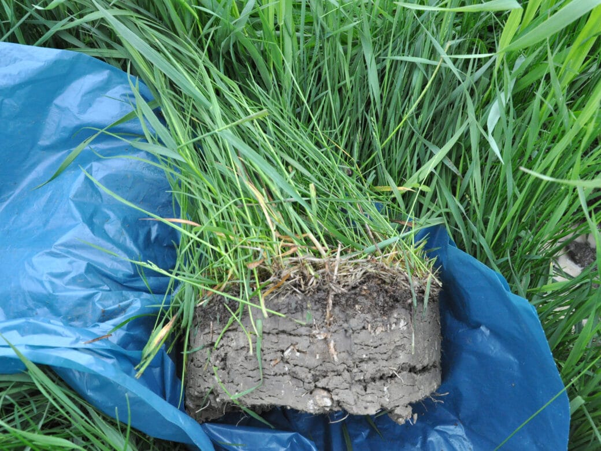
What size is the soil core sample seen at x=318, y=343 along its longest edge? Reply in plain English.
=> Estimated 190mm.
